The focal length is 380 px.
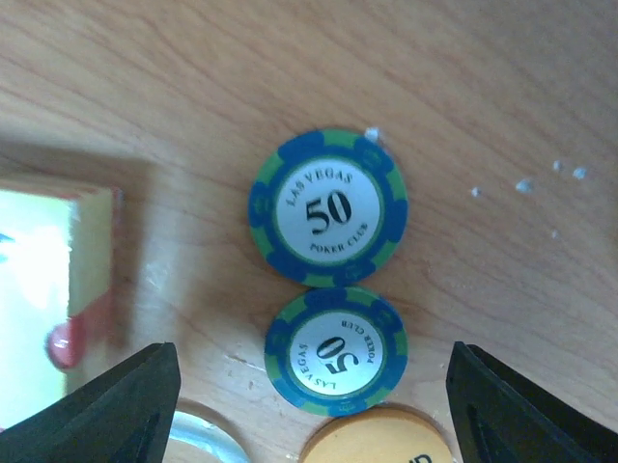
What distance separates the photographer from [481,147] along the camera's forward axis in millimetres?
95

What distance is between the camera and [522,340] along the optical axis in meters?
0.11

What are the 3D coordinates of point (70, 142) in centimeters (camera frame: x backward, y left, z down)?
(-9.0, 5.7, -2.1)

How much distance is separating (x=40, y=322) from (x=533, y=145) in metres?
0.12

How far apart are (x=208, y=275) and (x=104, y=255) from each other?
2.5 centimetres

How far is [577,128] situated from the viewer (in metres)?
0.10

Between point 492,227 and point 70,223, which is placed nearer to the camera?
point 70,223

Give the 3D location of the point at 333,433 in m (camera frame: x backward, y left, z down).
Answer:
(-0.110, -0.007, 0.059)

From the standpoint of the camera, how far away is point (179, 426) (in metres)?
0.11

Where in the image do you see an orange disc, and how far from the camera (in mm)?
[377,443], 111 mm

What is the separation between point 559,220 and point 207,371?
0.10 meters

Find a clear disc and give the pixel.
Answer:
(197,438)

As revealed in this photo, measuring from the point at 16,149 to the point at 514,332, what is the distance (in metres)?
0.14

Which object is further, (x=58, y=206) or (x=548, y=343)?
(x=548, y=343)

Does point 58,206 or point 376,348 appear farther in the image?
point 376,348

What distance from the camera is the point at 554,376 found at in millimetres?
113

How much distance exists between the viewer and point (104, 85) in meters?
0.09

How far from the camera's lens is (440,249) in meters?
0.10

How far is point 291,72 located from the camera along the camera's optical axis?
0.09m
